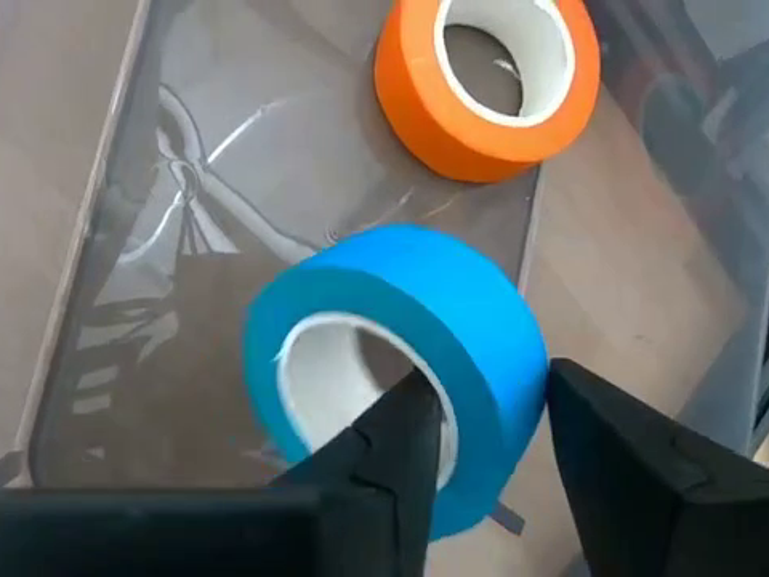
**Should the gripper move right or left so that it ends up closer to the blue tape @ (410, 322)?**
left

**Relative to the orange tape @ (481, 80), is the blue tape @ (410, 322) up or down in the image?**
down

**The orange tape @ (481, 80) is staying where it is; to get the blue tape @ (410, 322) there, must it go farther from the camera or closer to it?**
farther

